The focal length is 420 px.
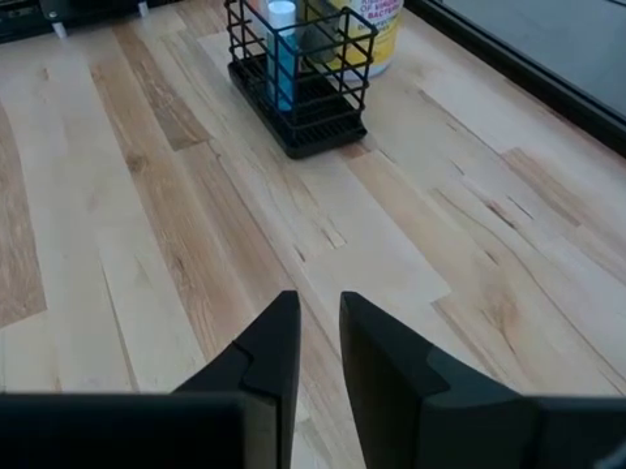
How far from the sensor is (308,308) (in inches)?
11.59

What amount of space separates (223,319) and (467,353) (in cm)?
16.2

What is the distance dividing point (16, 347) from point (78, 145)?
0.201 meters

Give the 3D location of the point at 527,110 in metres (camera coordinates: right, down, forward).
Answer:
(0.214, -0.125, 0.442)

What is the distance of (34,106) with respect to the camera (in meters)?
0.415

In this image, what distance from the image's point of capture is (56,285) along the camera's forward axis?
11.53 inches

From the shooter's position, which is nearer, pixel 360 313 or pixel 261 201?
pixel 360 313

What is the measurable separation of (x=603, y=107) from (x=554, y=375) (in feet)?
0.907

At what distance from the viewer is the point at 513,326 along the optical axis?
295mm

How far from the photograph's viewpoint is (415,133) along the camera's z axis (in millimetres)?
413

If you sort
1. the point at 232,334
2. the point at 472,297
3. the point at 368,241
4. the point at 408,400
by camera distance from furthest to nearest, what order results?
the point at 368,241, the point at 472,297, the point at 232,334, the point at 408,400

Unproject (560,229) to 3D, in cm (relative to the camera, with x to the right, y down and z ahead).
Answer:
(19.3, -0.4, 34.8)

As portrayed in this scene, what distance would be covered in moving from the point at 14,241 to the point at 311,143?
10.10 inches

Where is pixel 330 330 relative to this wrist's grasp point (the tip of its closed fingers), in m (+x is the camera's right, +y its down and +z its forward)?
(0.010, 0.045, 0.176)

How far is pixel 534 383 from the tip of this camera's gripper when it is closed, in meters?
0.223

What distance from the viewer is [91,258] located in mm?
308

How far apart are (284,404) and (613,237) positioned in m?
0.368

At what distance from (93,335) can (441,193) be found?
0.291m

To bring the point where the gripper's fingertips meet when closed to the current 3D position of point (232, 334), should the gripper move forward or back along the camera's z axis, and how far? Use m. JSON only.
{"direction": "forward", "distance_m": 0.169}

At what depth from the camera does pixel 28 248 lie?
311 millimetres

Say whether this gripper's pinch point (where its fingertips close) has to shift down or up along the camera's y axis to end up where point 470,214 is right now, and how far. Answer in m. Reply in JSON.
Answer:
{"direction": "up", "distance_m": 0.035}

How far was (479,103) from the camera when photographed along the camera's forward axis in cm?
44.5

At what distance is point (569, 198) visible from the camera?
0.369 metres

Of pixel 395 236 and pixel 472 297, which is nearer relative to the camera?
pixel 472 297

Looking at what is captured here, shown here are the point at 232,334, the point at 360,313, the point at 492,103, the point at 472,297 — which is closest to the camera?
the point at 360,313

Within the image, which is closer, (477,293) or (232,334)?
(232,334)

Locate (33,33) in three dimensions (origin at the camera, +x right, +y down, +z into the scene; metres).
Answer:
(-0.348, -0.251, 0.494)
